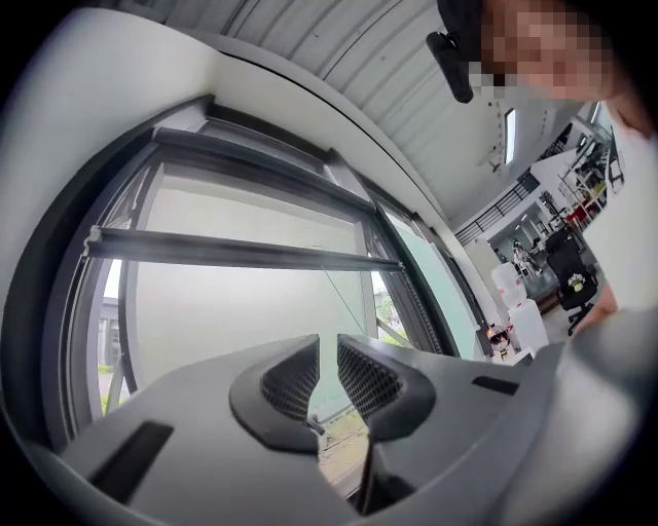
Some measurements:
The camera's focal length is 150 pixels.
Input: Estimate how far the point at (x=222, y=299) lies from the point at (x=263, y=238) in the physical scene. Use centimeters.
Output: Straight line: 21.2cm.
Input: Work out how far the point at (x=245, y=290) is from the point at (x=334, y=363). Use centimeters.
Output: Looks like 40.2cm.
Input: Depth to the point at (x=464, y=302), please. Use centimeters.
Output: 149.8cm.
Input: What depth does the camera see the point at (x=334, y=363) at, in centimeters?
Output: The camera is 50.3cm from the point at (x=334, y=363).
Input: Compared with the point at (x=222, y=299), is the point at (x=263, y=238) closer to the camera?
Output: No.
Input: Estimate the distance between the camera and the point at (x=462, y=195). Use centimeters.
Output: 249.9cm, roughly.
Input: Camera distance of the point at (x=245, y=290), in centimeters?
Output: It's roughly 38.8cm from the lens.
